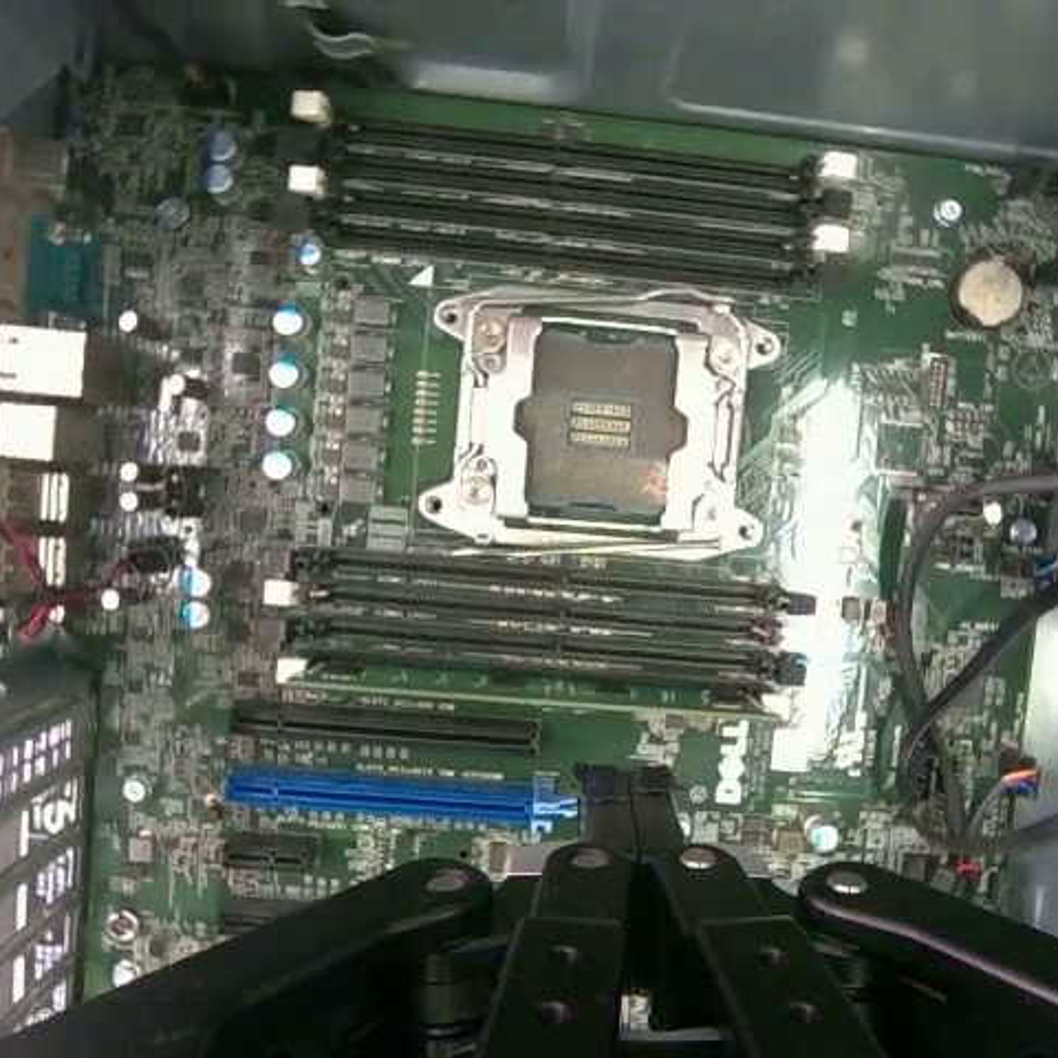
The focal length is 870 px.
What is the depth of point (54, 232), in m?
0.240
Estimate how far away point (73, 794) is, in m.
0.248
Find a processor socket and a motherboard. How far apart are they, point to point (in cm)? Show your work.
Processor socket: pixel (598, 441), depth ≈ 25.7 cm
Motherboard: pixel (514, 439), depth ≈ 25.1 cm
Offset across the image ≈ 2.4 cm
Depth offset = 25.7 − 25.1 = 0.6 cm
Distance = √(offset across the image² + depth offset²) = √(2.4² + 0.6²) = 2.5 cm
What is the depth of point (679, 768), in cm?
26.8
